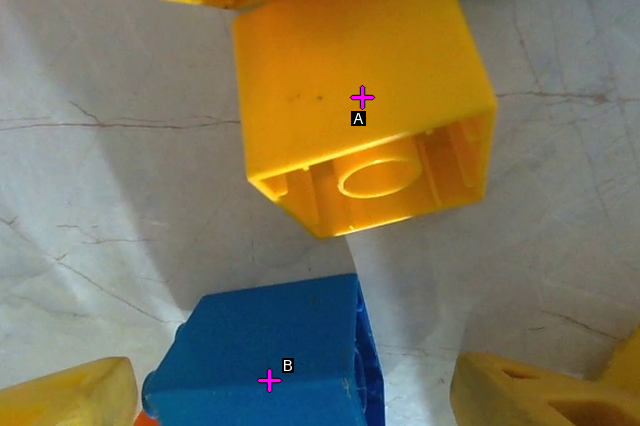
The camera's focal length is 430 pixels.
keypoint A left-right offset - 0.3 inches to the right.
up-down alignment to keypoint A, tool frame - 2.5 inches up.
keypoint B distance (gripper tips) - 0.9 inches.
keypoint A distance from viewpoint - 2.1 inches.
